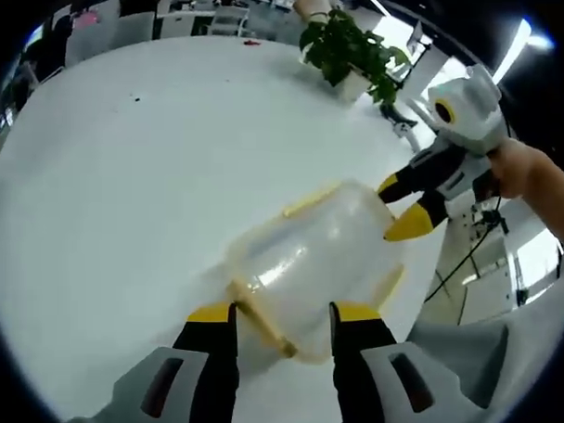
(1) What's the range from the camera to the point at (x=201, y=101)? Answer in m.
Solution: 0.300
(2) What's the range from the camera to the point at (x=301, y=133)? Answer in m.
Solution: 0.347
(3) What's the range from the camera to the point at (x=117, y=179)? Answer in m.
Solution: 0.177
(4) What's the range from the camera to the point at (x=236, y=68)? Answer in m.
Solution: 0.428
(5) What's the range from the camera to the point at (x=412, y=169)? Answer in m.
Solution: 0.189
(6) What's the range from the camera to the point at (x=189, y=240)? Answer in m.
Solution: 0.183
